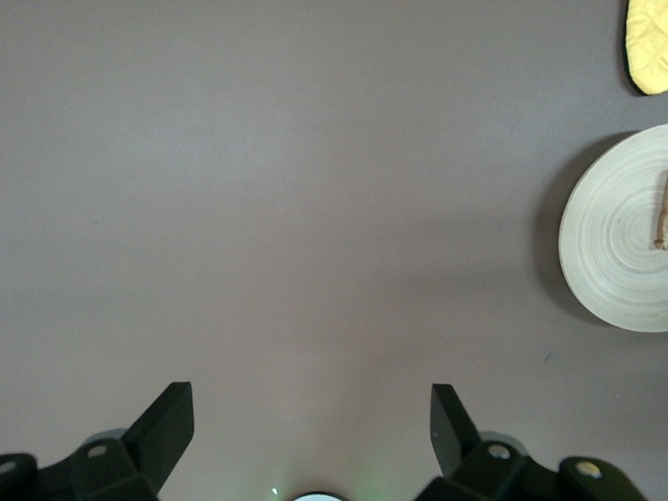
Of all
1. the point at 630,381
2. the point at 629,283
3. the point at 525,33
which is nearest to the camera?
the point at 525,33

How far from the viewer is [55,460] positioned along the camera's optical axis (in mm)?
705

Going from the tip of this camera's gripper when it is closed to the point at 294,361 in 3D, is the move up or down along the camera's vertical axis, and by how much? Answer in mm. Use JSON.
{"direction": "down", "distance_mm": 112}

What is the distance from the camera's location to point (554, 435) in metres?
0.680

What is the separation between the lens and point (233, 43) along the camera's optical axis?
22.44 inches

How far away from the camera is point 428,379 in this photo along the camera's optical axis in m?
0.664

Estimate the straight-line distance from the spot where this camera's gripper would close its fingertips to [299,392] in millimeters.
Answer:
537

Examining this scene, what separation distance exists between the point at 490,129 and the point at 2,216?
754 mm

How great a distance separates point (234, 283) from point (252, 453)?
0.304 m

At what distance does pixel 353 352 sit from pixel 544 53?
52.4 centimetres

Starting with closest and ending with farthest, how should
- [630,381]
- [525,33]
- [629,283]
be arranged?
[525,33] < [629,283] < [630,381]

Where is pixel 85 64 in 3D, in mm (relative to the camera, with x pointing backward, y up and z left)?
(-579, 276, 364)

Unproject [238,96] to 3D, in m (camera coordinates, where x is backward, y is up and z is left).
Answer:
(-0.583, 0.229, 0.143)

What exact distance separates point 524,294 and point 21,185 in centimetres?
79.7

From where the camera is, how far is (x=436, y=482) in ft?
0.283

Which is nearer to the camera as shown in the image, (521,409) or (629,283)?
(629,283)

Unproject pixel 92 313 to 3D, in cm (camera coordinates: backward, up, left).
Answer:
(-65.1, -9.5, 39.7)

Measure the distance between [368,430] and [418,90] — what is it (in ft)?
1.797

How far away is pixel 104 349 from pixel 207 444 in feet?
0.772

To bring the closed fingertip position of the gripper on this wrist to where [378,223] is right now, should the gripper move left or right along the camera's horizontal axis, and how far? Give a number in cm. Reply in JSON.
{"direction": "right", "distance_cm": 7.2}

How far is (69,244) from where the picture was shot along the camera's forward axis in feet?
2.067

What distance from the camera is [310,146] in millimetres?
595

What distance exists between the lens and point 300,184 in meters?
0.605

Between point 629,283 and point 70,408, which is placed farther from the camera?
point 70,408

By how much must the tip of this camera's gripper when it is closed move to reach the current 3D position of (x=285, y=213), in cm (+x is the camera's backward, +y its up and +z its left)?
(-44.9, 12.5, 6.8)

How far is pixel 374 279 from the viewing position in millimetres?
632
